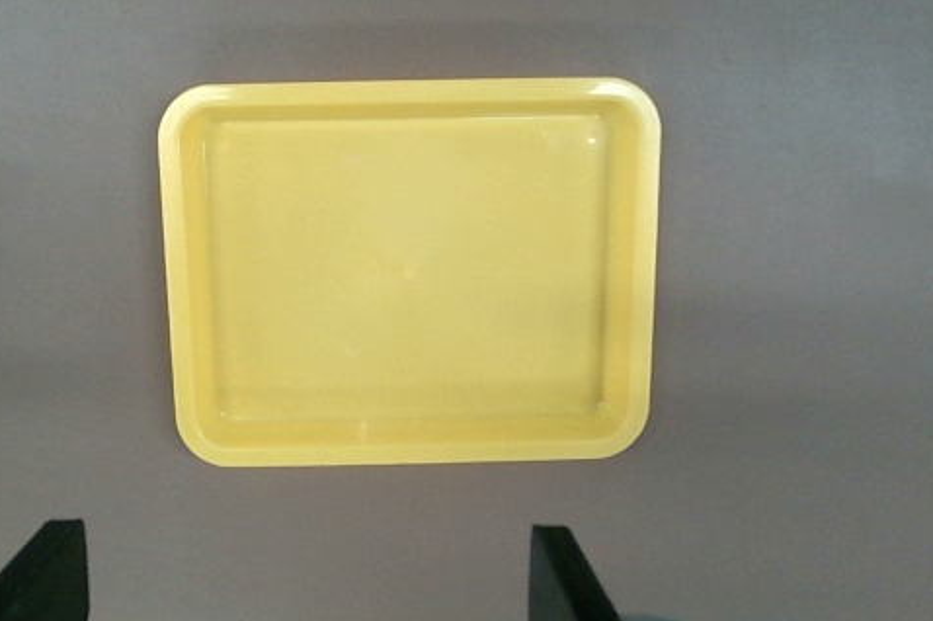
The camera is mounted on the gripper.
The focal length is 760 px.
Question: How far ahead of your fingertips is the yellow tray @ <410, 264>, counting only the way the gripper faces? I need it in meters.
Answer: 0.377

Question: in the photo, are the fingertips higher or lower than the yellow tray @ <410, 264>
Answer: Lower

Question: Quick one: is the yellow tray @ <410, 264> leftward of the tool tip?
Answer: No

